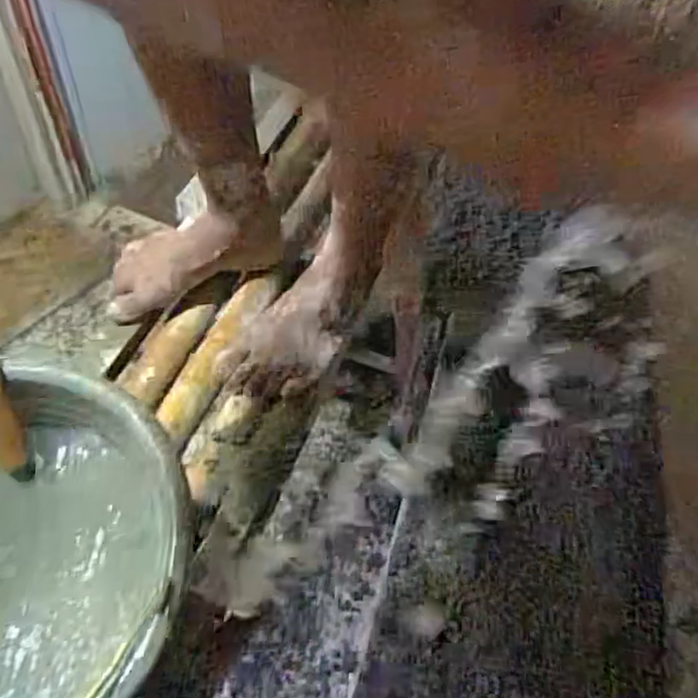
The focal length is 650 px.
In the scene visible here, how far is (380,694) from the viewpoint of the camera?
1.157m

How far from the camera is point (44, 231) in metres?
2.286

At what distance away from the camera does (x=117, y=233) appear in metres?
2.548

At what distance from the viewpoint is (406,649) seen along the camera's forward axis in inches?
46.60

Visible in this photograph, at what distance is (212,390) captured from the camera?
0.750m

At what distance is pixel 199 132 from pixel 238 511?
0.402 meters

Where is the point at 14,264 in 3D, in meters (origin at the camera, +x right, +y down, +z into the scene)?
(-1.187, -0.311, 2.194)

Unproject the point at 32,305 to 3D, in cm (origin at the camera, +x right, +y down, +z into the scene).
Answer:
(-111.1, -16.6, 218.5)

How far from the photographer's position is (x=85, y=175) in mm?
2411

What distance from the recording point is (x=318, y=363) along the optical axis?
2.387 ft

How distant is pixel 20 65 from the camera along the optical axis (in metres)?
1.926

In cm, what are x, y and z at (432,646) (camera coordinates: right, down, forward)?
(13.5, 50.3, 119.0)

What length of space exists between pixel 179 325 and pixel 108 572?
353mm

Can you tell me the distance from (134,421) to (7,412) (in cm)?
9.9

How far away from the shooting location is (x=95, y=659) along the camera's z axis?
1.572ft

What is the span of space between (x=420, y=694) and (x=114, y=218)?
2.066 metres

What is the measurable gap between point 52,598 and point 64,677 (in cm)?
5.9

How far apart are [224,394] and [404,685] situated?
27.75 inches
